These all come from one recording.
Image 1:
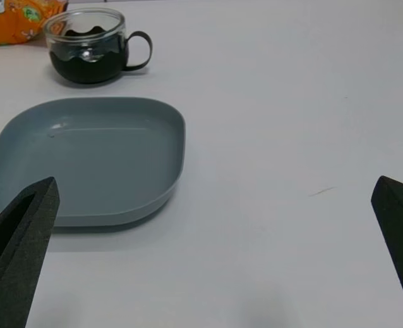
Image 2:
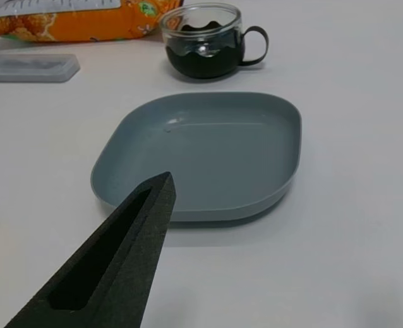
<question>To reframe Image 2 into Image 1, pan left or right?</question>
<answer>right</answer>
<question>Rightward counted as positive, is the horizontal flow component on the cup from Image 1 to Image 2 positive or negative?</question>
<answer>positive</answer>
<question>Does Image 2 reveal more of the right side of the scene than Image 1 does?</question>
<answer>no</answer>
